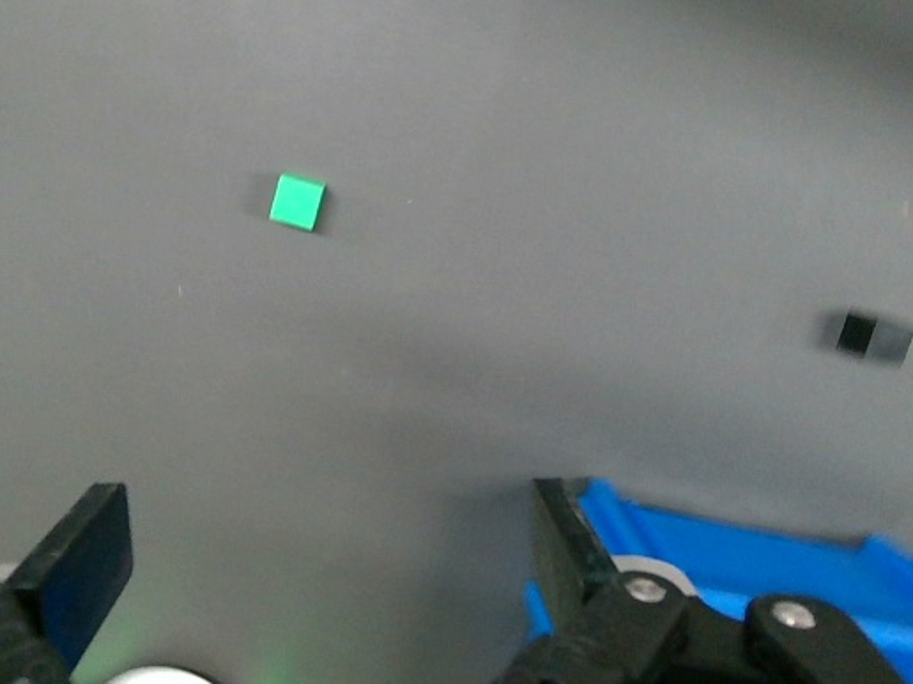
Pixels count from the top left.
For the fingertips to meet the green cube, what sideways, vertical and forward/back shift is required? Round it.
6 cm left, 8 cm up and 41 cm forward
